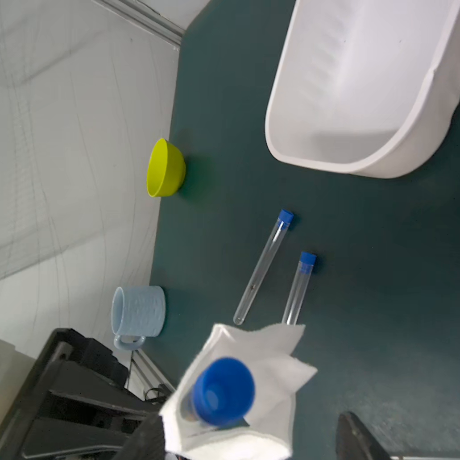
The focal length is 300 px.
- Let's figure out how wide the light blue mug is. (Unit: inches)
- 4.3 inches
